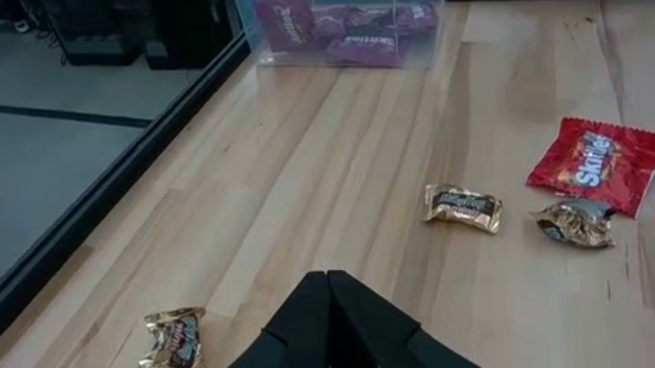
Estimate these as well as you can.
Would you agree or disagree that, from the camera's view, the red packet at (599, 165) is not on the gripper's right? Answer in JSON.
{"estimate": "disagree"}
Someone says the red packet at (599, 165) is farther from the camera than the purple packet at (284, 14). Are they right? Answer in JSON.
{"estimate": "no"}
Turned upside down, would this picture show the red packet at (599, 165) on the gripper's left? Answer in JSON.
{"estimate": "yes"}
